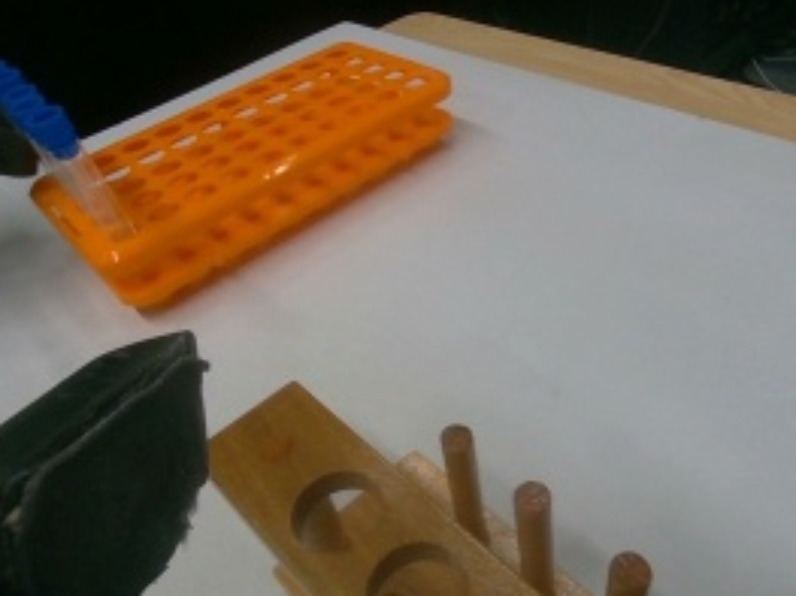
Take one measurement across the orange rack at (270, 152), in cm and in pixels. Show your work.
Physical size ~ 24.1 cm
Opposite edges: (81, 254), (444, 73)
Size in the image = sqrt((444 - 81)**2 + (254 - 73)**2) = 406 px
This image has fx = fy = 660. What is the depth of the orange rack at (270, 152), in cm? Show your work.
Distance = focal length * physical size / size in the image = 660 * 24.1 / 406 = 39.2 cm
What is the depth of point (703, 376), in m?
0.282
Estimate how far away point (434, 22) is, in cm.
68.4
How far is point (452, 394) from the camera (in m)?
0.293
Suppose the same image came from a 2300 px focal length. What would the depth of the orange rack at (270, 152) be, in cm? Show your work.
Distance = focal length * physical size / size in the image = 2300 * 24.1 / 406 = 136.5 cm
